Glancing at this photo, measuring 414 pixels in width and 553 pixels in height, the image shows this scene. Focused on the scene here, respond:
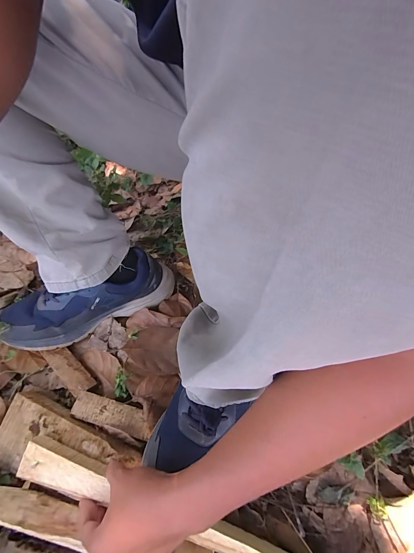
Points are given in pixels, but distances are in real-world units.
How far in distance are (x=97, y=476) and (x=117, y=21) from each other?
547 mm

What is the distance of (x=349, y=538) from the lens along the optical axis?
0.344 meters

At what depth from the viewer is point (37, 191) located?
0.384 m

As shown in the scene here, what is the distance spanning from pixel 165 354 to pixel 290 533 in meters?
0.267

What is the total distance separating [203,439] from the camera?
1.085ft

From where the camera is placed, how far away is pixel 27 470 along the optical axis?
350mm

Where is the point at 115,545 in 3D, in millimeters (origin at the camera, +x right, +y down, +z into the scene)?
(-85, 249, 265)

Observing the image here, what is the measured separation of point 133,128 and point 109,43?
0.303ft

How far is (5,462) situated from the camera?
1.244ft

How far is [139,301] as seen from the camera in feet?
1.633

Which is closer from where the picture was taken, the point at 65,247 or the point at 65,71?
the point at 65,71

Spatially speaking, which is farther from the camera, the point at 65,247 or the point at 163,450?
the point at 65,247

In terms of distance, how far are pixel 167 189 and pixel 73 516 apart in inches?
24.83

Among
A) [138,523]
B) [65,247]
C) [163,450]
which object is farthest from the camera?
[65,247]

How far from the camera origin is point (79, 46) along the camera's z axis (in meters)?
0.331

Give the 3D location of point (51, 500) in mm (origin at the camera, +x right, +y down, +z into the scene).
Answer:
(-192, 276, 353)

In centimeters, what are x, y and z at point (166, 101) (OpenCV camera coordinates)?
(-5.2, -22.5, 36.7)

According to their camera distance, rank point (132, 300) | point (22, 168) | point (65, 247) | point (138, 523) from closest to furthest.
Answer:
point (138, 523), point (22, 168), point (65, 247), point (132, 300)

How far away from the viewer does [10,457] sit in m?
0.381

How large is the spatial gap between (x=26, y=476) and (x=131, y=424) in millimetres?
132

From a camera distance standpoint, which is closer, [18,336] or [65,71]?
[65,71]

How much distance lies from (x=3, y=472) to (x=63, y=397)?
10.6 cm

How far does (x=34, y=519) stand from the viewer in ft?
1.102
